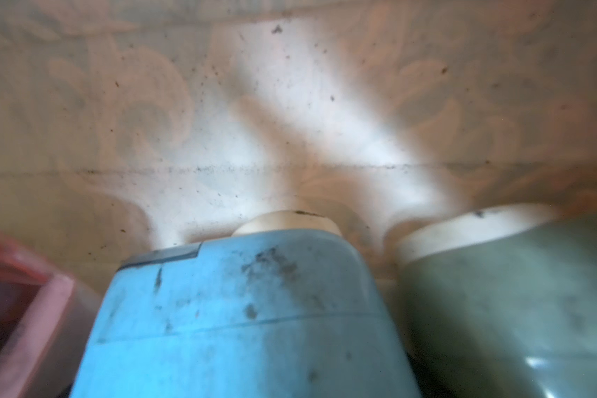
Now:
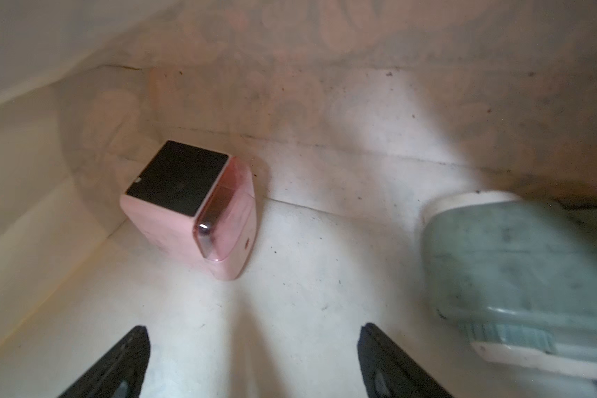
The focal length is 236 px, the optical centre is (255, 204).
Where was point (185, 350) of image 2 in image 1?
out of view
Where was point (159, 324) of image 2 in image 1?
out of view
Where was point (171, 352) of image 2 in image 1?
out of view
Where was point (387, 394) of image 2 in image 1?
on the gripper
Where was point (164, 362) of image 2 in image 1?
out of view
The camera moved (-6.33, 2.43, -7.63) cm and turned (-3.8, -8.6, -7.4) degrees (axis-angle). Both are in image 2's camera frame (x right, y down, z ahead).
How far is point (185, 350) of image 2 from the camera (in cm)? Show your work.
In image 1: out of view, so can't triangulate
Estimated depth ≈ 15.8 cm
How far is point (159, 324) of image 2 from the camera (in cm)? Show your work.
In image 1: out of view, so can't triangulate
Estimated depth ≈ 16.8 cm
